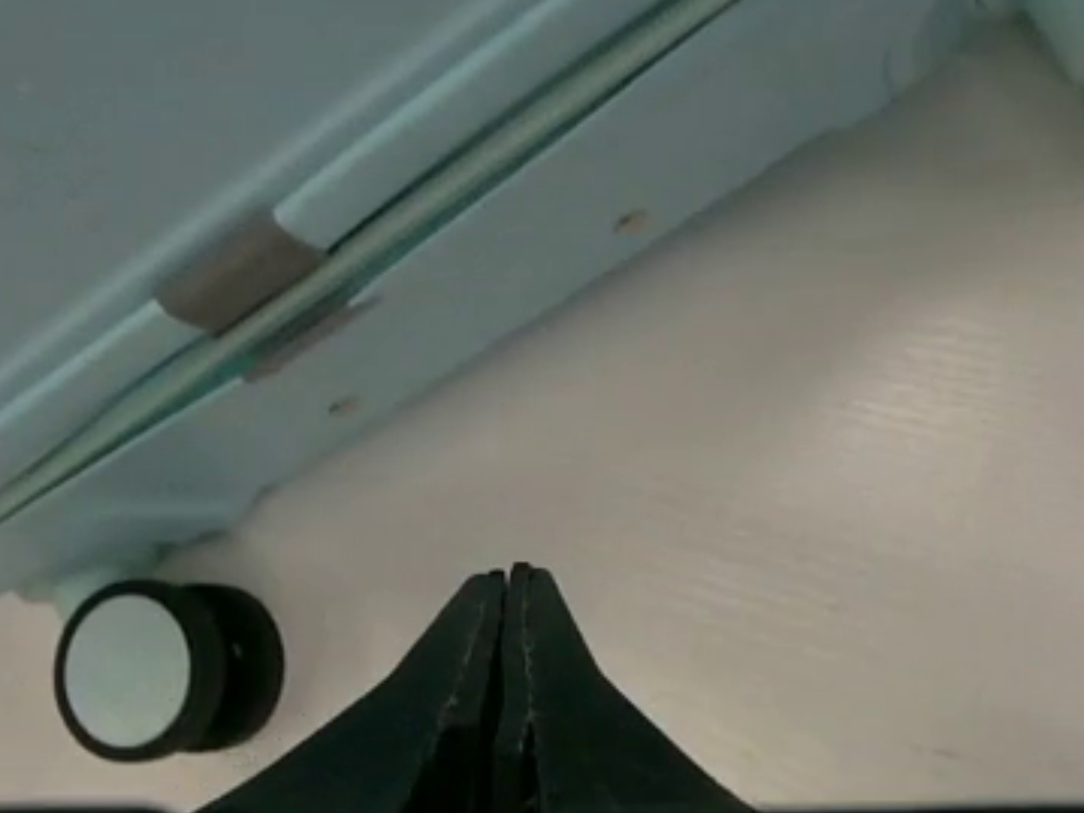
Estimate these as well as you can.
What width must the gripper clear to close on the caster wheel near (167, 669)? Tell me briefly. 2.7 inches wide.
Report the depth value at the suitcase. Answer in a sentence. The camera is 7.4 inches from the suitcase.
